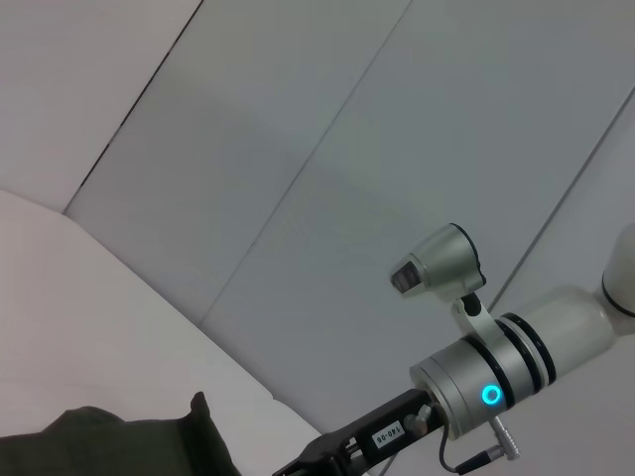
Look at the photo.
From the lens, the point at (70, 324) is about 68.3 centimeters away.
Between the point at (165, 291) and the point at (580, 237), the nearer to the camera turns out to be the point at (580, 237).
Relative to the camera, the point at (246, 206) sits at a depth of 104.2 centimeters.
